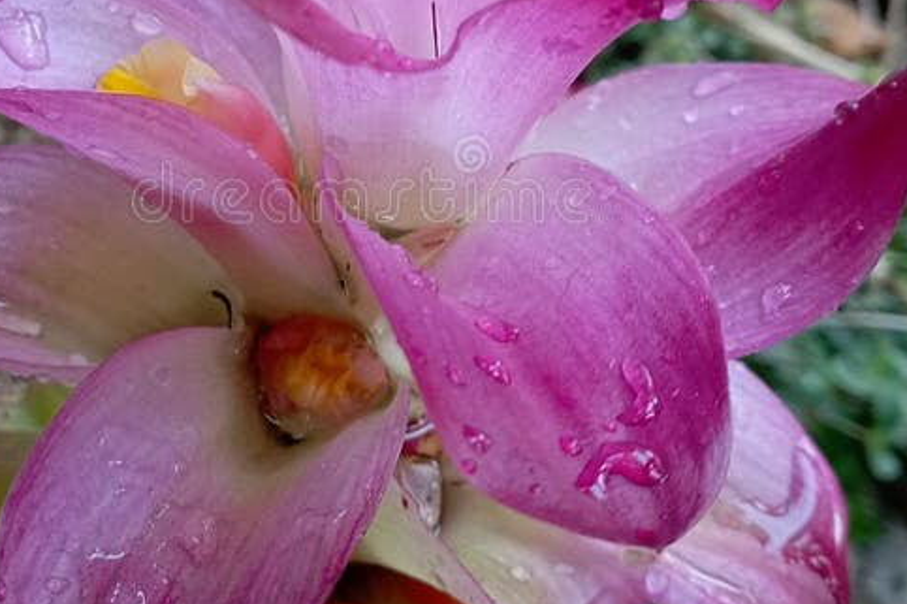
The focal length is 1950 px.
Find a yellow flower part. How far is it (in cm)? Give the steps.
Location: (200, 96)
Opposite edges: (127, 55), (292, 157)
Apparent size = √((292 - 127)² + (157 - 55)²) = 194 px
Physical size ≈ 1.8 cm
Distance = focal length × physical size / apparent size = 1950 × 1.8 / 194 = 18.1 cm
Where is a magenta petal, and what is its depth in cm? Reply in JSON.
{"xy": [527, 46], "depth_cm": 16.4}
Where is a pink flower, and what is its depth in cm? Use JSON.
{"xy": [382, 207], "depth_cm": 17.7}
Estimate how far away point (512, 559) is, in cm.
19.0
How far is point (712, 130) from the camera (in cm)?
18.2
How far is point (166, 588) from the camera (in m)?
0.163
